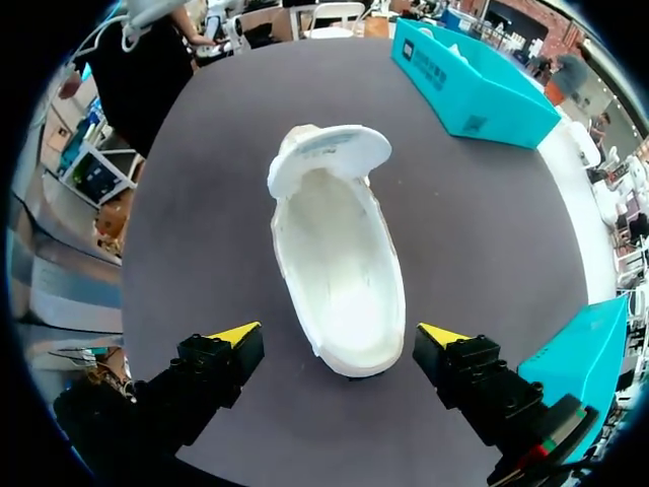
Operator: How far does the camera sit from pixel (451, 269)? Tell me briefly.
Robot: Estimated at 24.6 cm.
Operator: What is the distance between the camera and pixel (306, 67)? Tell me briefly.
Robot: Estimated at 38.3 cm.
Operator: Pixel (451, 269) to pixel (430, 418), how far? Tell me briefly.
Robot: 20.1 cm
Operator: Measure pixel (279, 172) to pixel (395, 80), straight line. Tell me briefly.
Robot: 46.6 cm or so.
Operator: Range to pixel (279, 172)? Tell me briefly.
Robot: Estimated at 10.3 cm.
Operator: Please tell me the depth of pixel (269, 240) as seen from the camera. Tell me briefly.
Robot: Pixel (269, 240) sits about 25.5 cm away.
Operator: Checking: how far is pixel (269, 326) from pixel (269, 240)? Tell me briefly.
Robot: approx 10.3 cm
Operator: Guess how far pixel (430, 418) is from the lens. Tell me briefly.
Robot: It's roughly 19.2 cm from the lens.
